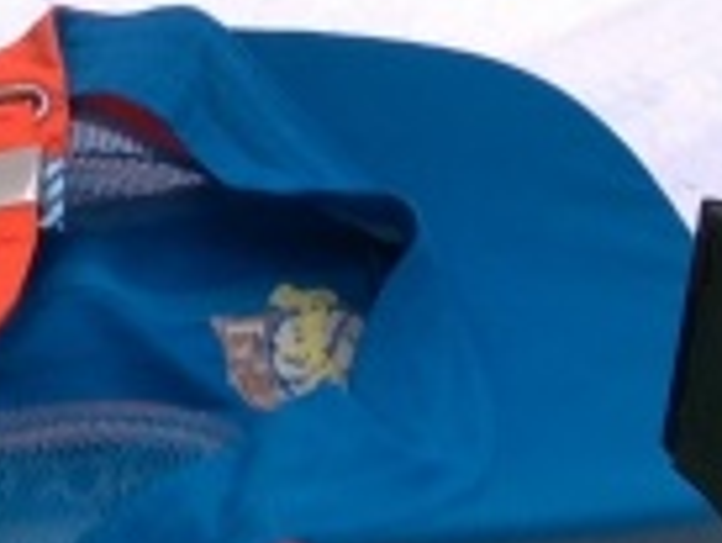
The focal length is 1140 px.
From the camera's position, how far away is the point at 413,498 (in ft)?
0.627

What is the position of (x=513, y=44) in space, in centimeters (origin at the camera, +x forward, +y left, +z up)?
(38.0, -4.7, 7.3)

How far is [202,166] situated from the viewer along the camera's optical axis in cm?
27.0

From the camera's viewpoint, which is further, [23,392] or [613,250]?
[613,250]

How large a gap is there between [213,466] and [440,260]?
100 mm

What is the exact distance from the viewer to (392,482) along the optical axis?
195 mm

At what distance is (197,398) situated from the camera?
0.781 ft

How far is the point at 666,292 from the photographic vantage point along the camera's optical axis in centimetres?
29.0

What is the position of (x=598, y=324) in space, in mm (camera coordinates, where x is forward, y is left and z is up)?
(277, -51, -11)

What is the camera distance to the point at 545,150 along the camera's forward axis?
300 millimetres

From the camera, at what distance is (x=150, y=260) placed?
0.277 metres

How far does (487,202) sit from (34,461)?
13.1 centimetres

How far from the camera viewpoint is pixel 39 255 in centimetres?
26.3

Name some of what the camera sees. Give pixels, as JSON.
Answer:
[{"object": "cap", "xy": [434, 187]}]

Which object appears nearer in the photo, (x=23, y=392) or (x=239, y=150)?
(x=23, y=392)

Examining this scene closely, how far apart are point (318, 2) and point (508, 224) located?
13.4 centimetres

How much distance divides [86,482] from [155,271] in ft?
0.230

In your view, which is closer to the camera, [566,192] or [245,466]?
[245,466]
